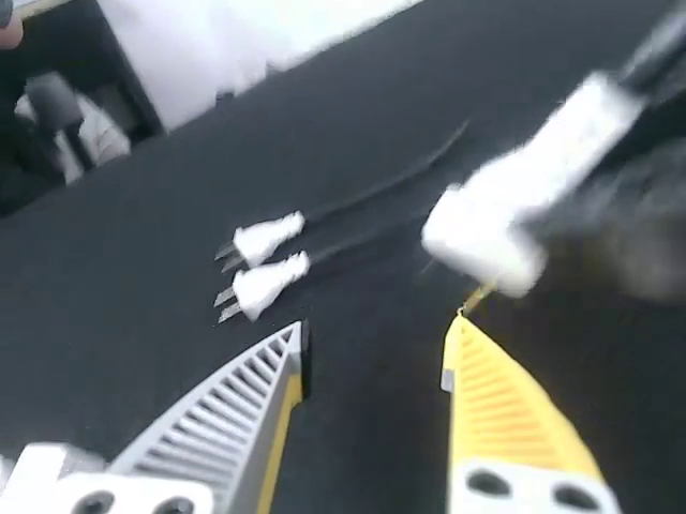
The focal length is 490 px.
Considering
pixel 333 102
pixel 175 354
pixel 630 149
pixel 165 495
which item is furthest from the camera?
pixel 333 102

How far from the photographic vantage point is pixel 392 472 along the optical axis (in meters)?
0.18

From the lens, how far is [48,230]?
339 millimetres

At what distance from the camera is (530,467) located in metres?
0.08

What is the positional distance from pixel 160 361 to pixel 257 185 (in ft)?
0.45

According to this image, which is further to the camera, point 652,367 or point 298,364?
point 652,367

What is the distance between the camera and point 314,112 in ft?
1.26

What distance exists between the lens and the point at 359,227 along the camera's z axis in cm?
28.2

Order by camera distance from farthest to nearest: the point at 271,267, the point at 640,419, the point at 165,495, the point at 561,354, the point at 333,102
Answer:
the point at 333,102
the point at 271,267
the point at 561,354
the point at 640,419
the point at 165,495

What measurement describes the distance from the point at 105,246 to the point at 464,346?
267 mm

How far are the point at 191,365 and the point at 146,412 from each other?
0.03 metres

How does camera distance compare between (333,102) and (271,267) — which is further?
(333,102)

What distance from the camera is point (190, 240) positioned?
302mm

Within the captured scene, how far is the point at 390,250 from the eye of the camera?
26.4cm

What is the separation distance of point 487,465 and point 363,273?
0.592 ft

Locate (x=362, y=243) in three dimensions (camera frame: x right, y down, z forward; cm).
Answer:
(1.7, -0.4, 27.1)

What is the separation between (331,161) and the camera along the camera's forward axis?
0.33 m

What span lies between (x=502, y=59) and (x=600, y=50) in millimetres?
71

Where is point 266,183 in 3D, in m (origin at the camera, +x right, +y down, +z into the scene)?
(-0.044, -0.045, 0.330)

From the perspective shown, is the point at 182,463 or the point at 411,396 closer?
the point at 182,463

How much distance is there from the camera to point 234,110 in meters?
0.41

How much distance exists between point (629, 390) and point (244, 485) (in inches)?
6.60

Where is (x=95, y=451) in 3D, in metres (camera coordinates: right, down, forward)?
(-0.102, 0.087, 0.211)
